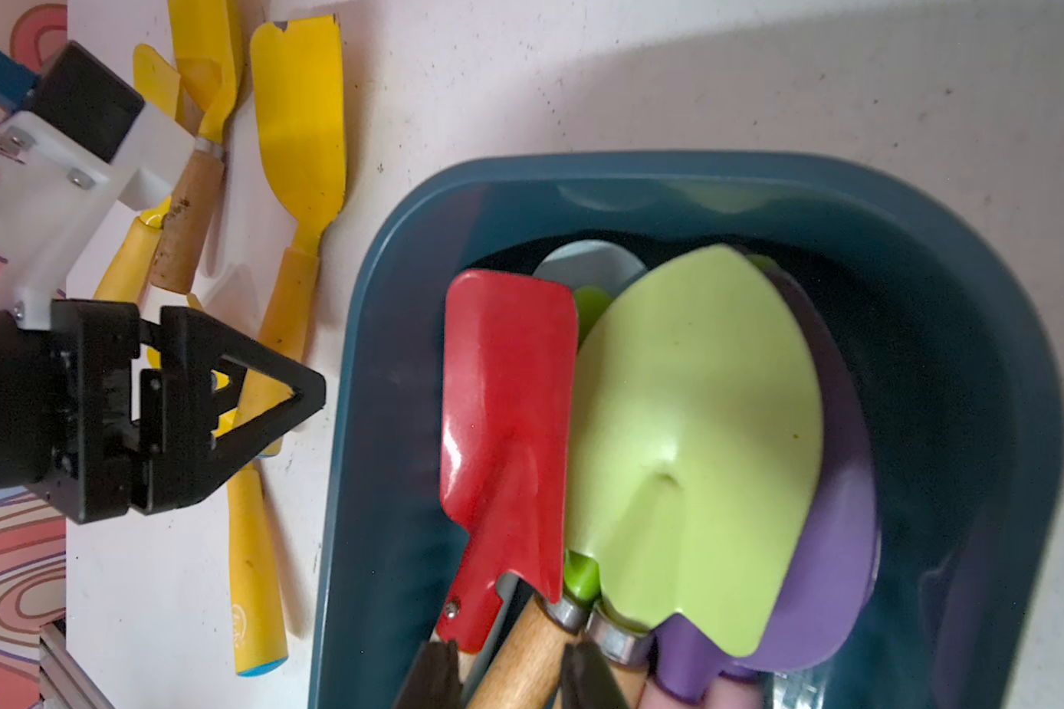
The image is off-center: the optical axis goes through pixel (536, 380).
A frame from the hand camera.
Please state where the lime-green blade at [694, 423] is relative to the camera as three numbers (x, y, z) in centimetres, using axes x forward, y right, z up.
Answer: 13.4, 4.5, -1.1
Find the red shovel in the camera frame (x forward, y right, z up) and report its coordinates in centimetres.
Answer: 15.9, -0.3, 1.8
